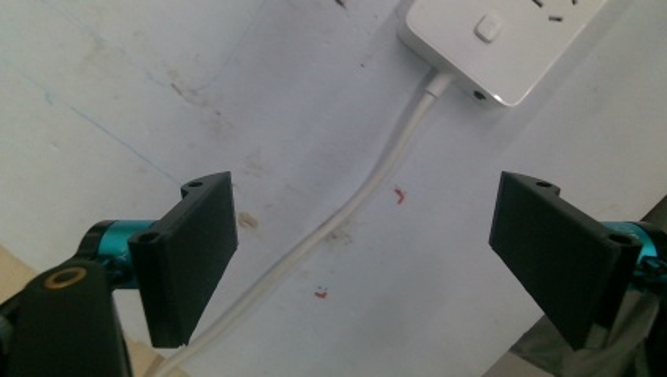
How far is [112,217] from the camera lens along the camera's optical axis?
257 millimetres

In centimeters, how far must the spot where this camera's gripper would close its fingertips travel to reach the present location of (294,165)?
13.7

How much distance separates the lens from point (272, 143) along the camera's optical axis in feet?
0.79

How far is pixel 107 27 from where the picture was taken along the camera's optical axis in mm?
231

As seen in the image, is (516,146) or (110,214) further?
(110,214)

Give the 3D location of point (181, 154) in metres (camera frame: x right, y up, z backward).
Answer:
(-0.110, 0.025, -0.245)

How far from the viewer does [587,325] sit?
0.07 metres

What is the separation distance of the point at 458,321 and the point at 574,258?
209 mm

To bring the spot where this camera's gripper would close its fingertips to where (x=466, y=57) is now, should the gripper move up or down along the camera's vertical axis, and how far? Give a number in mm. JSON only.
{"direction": "up", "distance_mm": 84}

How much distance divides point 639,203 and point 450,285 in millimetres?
142

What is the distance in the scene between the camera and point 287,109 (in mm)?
236

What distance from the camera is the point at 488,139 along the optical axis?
233mm

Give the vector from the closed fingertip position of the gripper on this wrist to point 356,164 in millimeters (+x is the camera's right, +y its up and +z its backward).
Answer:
(6, 25, -127)

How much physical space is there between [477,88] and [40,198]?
1.054 feet

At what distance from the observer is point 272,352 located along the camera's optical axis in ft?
0.90

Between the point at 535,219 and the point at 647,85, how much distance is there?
0.707ft

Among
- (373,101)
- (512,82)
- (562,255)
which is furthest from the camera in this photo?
(373,101)

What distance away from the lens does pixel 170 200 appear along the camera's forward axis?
0.827 ft

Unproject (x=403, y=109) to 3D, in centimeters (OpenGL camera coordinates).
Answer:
(4.7, 5.4, -23.2)

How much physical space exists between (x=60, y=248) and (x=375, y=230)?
0.802 ft

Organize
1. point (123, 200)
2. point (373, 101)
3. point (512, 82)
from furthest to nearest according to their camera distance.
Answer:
1. point (123, 200)
2. point (373, 101)
3. point (512, 82)

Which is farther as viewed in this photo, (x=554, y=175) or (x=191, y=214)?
(x=554, y=175)

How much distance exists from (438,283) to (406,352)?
0.06 m

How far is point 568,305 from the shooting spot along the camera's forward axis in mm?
77

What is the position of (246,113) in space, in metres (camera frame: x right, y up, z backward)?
(-0.061, 0.052, -0.238)

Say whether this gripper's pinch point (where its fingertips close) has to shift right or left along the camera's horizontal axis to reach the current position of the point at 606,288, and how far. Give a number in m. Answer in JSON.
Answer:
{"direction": "right", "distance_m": 0.045}

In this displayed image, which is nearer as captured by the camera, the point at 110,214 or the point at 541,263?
the point at 541,263
